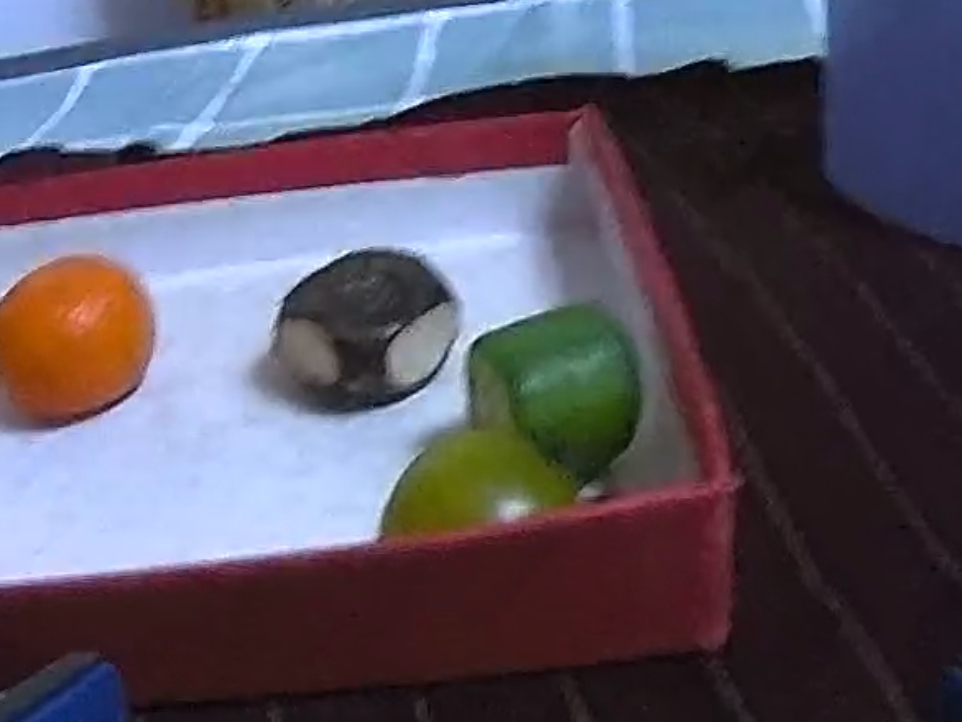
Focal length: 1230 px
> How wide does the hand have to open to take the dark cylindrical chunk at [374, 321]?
The width across the dark cylindrical chunk at [374, 321] works out to 4.0 cm.
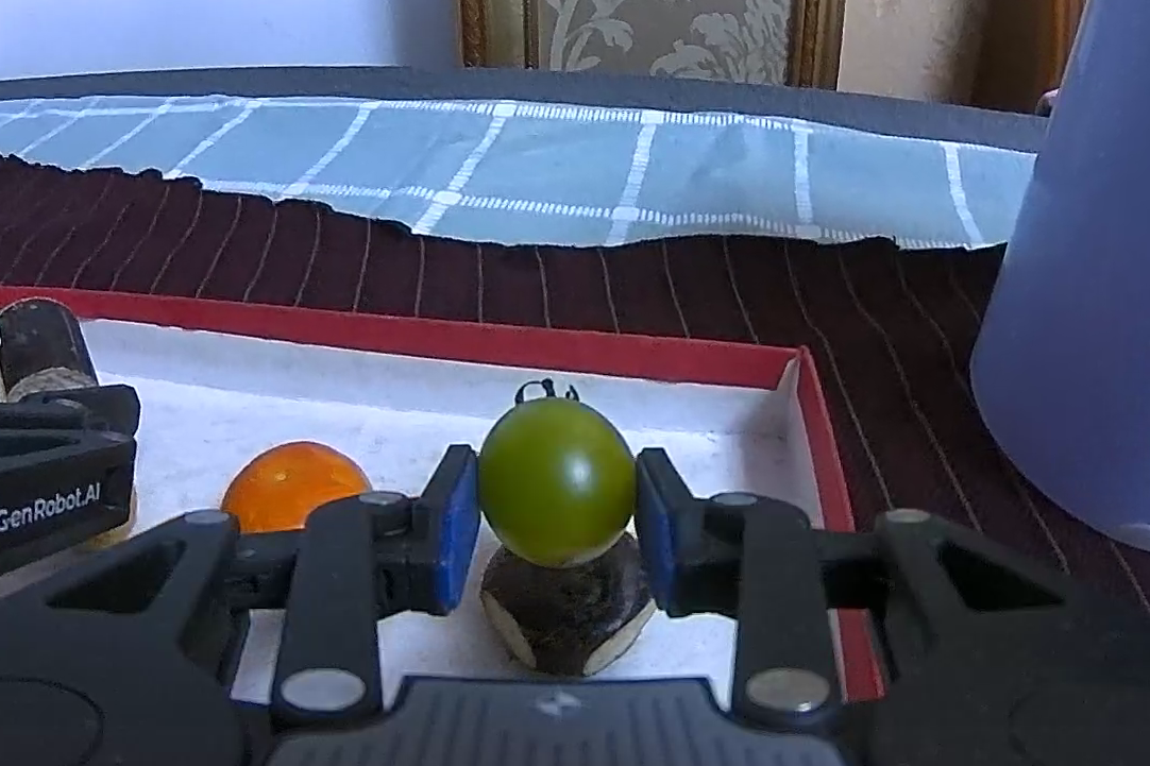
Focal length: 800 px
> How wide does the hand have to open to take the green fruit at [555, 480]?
The width across the green fruit at [555, 480] works out to 2.9 cm.
